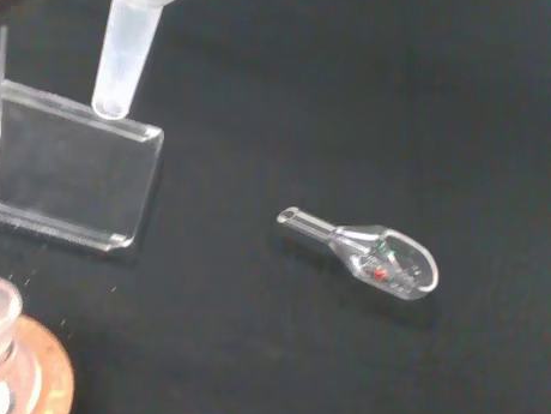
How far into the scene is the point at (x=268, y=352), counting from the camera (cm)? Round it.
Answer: 41cm.
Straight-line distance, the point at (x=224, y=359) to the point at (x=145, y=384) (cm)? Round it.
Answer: 5cm.
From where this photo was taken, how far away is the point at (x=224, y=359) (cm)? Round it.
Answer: 39cm.
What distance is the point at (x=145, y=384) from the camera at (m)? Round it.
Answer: 0.37m.
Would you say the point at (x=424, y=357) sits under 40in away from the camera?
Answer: Yep.
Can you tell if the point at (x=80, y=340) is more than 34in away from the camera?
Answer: Nope.
